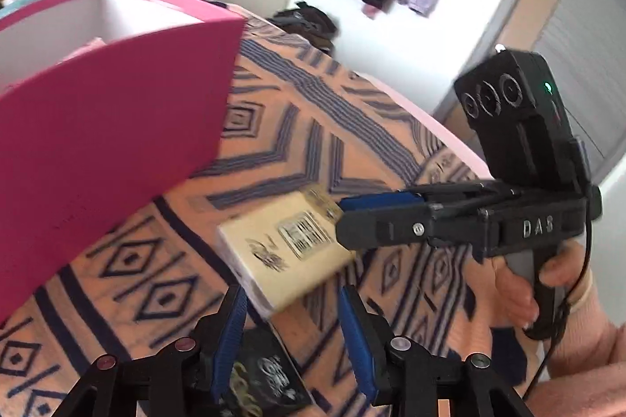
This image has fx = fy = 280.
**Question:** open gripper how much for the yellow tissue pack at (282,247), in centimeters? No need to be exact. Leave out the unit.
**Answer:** 7

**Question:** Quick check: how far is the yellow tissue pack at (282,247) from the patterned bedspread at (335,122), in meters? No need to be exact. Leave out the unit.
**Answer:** 0.18

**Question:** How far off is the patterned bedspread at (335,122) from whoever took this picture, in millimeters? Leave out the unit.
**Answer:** 263

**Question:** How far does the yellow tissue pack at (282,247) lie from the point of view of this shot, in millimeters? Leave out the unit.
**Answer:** 137

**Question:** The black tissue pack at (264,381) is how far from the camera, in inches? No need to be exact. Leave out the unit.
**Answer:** 5

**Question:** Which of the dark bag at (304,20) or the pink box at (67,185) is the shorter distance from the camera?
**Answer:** pink box

